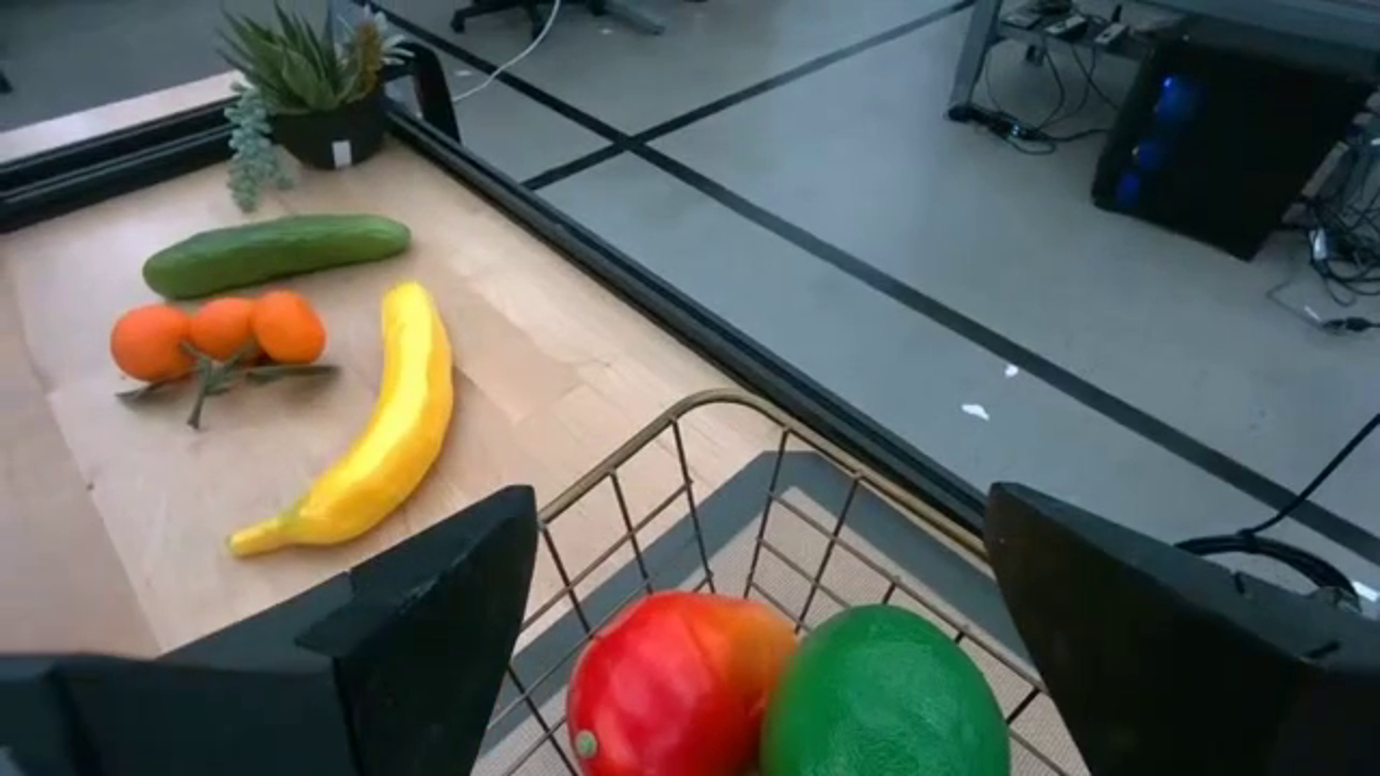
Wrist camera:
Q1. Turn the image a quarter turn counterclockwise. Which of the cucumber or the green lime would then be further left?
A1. the cucumber

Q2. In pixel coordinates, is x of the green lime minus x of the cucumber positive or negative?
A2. positive

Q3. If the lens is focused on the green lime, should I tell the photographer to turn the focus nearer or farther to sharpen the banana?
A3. farther

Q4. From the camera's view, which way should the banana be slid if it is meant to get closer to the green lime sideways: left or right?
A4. right

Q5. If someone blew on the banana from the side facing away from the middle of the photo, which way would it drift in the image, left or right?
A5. right

